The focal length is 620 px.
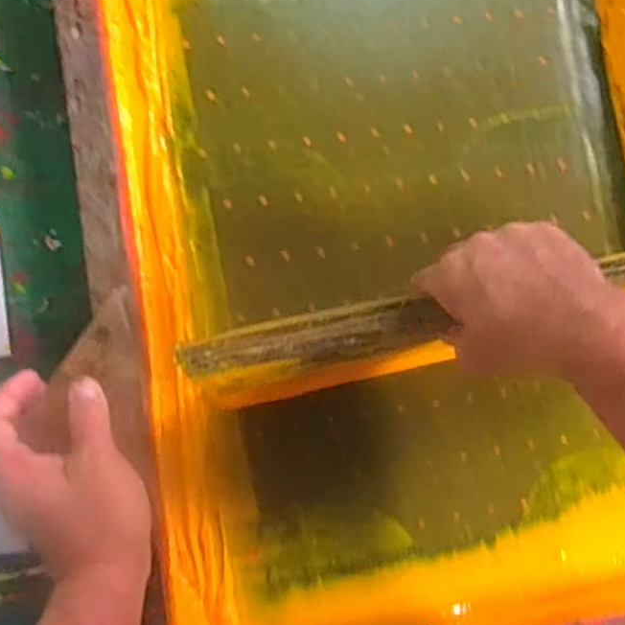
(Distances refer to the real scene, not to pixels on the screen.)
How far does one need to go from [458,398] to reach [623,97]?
31.8cm

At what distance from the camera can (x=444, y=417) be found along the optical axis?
1.638 ft

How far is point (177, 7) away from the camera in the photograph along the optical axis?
619 millimetres

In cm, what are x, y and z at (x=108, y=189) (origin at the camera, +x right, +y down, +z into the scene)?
(-14.4, -8.3, 52.4)

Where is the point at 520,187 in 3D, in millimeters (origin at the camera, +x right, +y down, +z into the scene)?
(188, -105, 555)

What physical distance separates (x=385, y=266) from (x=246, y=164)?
145 millimetres

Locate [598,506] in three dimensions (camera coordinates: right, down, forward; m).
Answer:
(0.241, 0.163, 0.470)

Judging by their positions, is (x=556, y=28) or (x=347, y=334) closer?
(x=347, y=334)

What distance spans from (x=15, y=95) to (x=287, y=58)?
0.224 metres

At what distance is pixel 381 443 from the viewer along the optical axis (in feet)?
1.638

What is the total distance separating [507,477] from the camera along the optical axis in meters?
0.484

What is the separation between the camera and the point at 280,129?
0.580 meters

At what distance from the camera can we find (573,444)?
48.7 centimetres

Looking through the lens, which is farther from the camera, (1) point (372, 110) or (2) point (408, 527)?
(1) point (372, 110)

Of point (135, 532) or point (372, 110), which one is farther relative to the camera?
point (372, 110)

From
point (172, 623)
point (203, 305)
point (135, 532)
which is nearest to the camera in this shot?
point (135, 532)

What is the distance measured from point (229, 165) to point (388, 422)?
10.02 inches

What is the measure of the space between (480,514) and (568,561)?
0.084 meters

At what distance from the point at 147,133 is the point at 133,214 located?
73mm

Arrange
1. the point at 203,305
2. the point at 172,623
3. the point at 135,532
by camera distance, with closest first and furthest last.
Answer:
the point at 135,532
the point at 172,623
the point at 203,305

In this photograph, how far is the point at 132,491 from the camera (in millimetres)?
408

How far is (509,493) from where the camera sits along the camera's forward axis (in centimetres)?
48.0

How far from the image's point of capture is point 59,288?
0.560 metres
